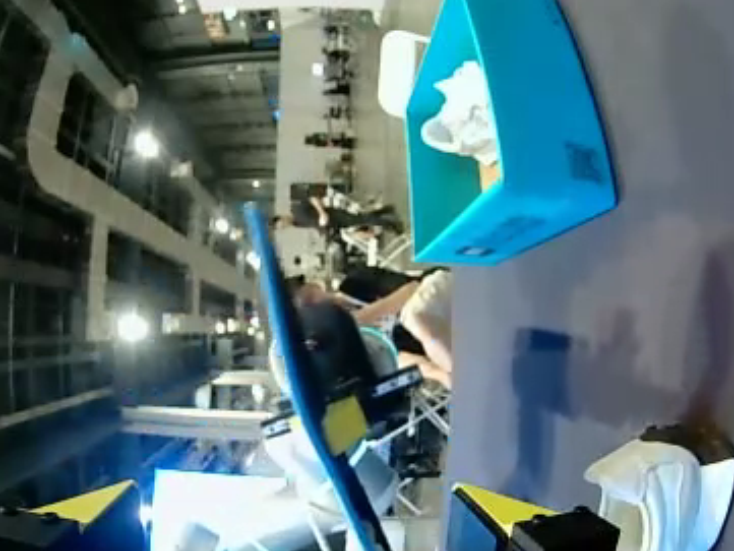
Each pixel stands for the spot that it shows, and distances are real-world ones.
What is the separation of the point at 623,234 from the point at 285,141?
24.140 feet

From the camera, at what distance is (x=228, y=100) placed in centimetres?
707.5

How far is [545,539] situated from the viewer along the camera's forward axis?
65mm

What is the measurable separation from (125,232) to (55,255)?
1417 mm

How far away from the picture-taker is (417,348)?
1.759 m

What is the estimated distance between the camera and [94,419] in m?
5.302

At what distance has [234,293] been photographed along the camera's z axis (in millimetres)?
7327

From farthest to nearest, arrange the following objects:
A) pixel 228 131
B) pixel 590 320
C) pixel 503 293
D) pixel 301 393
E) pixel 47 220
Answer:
pixel 228 131, pixel 47 220, pixel 503 293, pixel 590 320, pixel 301 393

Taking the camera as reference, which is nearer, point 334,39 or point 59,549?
point 59,549

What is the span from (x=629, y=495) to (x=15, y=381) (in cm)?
613.9

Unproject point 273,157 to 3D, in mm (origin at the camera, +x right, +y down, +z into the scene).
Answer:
(-1632, -2181, 7488)

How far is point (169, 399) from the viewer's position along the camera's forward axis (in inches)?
258.56

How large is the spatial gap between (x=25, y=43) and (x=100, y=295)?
4.083m

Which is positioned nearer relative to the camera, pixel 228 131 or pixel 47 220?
pixel 47 220

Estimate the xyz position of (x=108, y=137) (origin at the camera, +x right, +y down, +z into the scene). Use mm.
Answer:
(-4020, -2403, 5774)

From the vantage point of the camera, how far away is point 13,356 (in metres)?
4.033

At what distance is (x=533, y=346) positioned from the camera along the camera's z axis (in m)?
0.577

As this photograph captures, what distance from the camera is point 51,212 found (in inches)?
186.34

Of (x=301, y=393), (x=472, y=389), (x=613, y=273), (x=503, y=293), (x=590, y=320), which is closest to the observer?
(x=301, y=393)

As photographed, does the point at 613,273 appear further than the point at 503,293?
No

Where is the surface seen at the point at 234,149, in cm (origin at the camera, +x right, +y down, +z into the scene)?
(-233.4, -237.5, 738.7)

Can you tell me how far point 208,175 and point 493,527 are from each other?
8.065 metres

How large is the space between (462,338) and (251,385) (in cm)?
635.5
